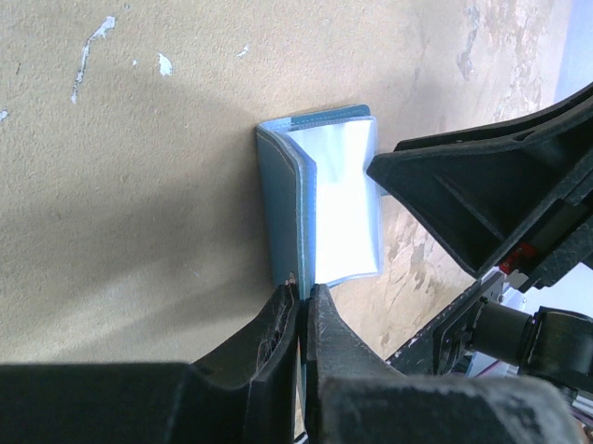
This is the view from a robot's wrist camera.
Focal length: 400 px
greater camera distance (the surface at column 236, row 27, the surface at column 73, row 253): The surface at column 236, row 27
the surface at column 297, row 199 distance from viewpoint: 14 cm
deeper object, the surface at column 396, row 345 vs the surface at column 152, row 84: The surface at column 396, row 345
the surface at column 49, row 224 or the surface at column 494, row 252 in front: The surface at column 49, row 224
estimated 3D distance, the surface at column 152, row 84 to the surface at column 396, row 345: 30 cm
measured distance the surface at column 236, row 27 to the surface at column 73, row 253: 11 cm
